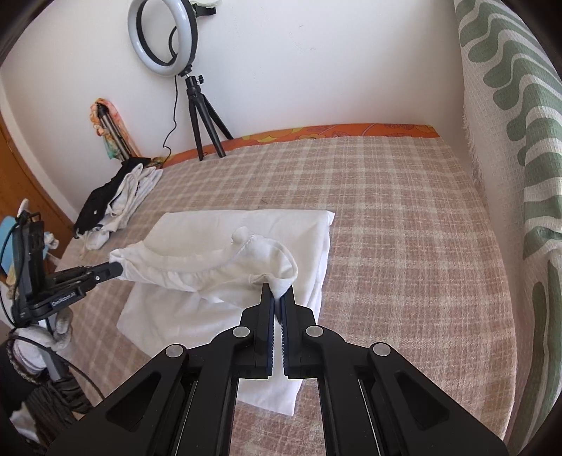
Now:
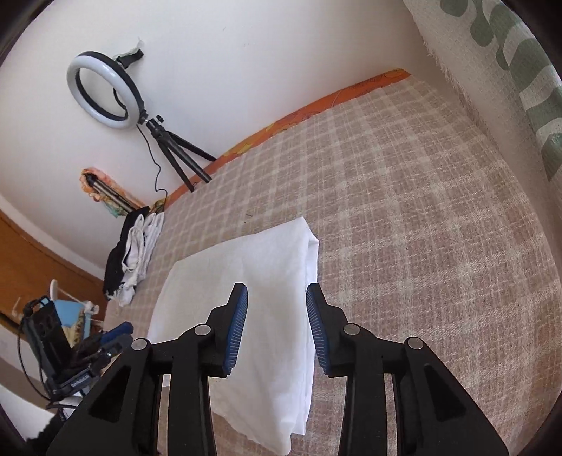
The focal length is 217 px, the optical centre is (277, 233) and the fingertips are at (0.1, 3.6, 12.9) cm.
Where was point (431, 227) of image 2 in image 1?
[426, 263]
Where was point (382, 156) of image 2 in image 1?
[400, 194]
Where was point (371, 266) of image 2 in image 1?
[374, 278]
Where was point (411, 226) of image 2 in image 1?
[411, 257]
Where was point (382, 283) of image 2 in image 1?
[380, 294]
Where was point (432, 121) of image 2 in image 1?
[447, 182]
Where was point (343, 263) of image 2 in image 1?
[350, 269]
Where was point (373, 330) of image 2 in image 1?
[367, 330]
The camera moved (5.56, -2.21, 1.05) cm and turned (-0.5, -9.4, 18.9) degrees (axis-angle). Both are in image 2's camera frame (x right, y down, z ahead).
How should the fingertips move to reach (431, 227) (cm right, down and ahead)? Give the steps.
In image 1: (426, 263)
Lens distortion: too large to triangulate
Depth: about 14.2 cm
Right of the camera: about 12.4 cm
Down from the camera: about -0.4 cm
Offset = (right, down, depth) - fingertips = (12.4, -0.4, 14.2) - (0.1, 3.6, 12.9) = (12.3, -4.0, 1.3) cm
Is that point where the fingertips would close? no
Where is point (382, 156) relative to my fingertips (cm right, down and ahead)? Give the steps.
In image 1: (400, 194)
Lens distortion: too large to triangulate
Depth: about 20.7 cm
Right of the camera: about 11.6 cm
Down from the camera: about -8.5 cm
Offset = (right, down, depth) - fingertips = (11.6, -8.5, 20.7) - (0.1, 3.6, 12.9) = (11.5, -12.1, 7.8) cm
Is that point where the fingertips would close? no
